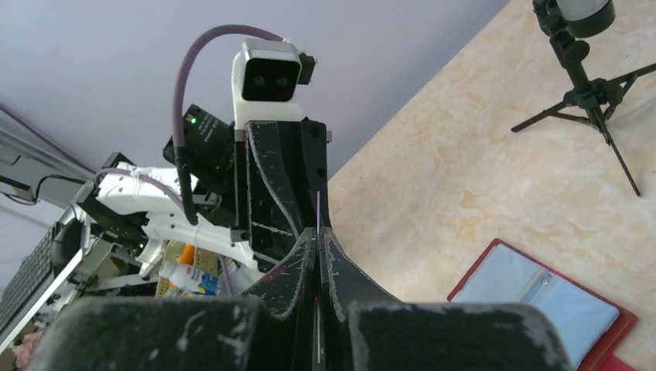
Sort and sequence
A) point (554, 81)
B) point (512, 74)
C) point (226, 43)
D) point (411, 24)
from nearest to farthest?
point (554, 81) → point (512, 74) → point (226, 43) → point (411, 24)

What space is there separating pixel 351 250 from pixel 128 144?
0.524 m

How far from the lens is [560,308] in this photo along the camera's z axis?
13.29 inches

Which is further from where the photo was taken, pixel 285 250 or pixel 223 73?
pixel 223 73

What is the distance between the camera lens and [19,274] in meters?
0.773

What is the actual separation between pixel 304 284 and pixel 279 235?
16.1 cm

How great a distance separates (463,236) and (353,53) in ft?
1.486

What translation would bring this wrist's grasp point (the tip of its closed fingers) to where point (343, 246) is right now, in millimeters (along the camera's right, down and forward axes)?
(34, 92, 497)

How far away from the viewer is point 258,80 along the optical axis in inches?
9.46

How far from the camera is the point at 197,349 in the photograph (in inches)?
1.19

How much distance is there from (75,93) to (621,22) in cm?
92.2

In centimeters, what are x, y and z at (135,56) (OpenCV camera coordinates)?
(-36.4, -24.9, 62.7)

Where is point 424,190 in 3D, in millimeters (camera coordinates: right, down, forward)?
(164, 5, 573)

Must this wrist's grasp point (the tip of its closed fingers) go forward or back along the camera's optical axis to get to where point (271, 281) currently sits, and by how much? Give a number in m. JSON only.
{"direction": "back", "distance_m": 0.063}

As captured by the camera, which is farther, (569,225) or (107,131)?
(107,131)

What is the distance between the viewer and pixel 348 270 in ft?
0.312

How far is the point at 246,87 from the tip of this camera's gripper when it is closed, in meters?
0.141

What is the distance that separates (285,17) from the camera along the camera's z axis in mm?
650

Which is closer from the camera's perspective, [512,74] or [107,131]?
[512,74]

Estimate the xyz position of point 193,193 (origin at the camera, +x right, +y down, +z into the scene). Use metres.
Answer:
(-0.154, 0.007, 0.382)

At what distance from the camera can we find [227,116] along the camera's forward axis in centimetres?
72.8

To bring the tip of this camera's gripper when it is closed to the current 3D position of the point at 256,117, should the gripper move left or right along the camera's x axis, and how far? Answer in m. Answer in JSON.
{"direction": "left", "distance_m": 0.050}

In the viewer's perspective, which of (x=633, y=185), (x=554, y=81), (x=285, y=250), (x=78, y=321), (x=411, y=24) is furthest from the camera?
(x=411, y=24)

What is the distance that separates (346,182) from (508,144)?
0.348 m

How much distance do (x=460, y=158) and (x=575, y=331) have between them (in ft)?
0.986

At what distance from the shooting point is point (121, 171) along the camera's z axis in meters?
0.460

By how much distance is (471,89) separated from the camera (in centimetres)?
62.0
